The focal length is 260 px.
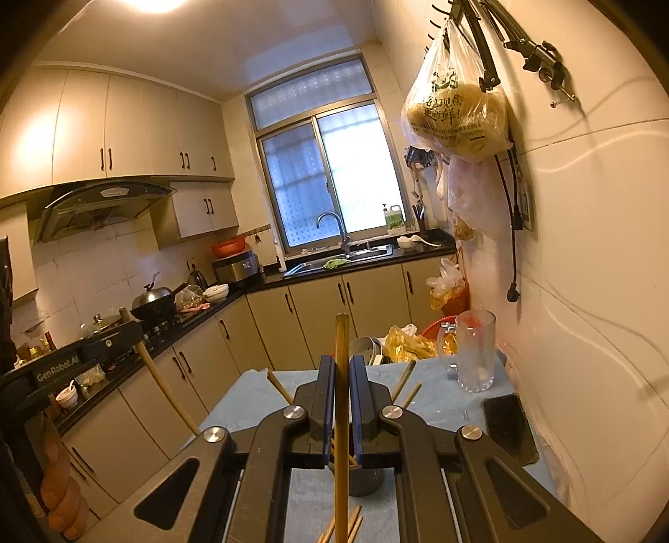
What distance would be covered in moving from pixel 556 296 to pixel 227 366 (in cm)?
160.3

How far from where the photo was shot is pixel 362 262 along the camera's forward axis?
150.2 centimetres

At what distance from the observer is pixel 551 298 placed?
0.40m

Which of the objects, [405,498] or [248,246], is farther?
[248,246]

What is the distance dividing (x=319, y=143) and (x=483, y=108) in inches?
72.58

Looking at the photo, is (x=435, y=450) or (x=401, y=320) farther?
(x=401, y=320)

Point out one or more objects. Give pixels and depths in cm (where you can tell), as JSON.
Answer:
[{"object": "dark grey cup", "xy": [368, 480], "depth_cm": 28.4}, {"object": "glass mug", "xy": [477, 355]}, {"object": "paler bamboo chopstick", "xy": [342, 401], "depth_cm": 10.7}, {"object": "black phone", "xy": [508, 426], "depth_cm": 31.8}]

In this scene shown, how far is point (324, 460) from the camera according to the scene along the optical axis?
0.212ft

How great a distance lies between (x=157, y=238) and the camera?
152.5 centimetres

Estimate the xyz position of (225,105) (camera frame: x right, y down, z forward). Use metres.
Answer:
(-1.082, -1.822, 1.776)

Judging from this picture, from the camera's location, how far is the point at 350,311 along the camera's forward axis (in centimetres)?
161.6

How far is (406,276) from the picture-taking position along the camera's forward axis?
1460 mm

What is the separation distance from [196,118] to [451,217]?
6.652 ft

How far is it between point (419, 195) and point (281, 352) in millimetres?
1522

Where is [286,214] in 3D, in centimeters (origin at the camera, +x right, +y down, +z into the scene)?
(-47.6, -73.1, 219.3)

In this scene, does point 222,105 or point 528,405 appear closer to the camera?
point 528,405

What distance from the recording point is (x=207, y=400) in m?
1.21

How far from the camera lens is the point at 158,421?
85.8 cm
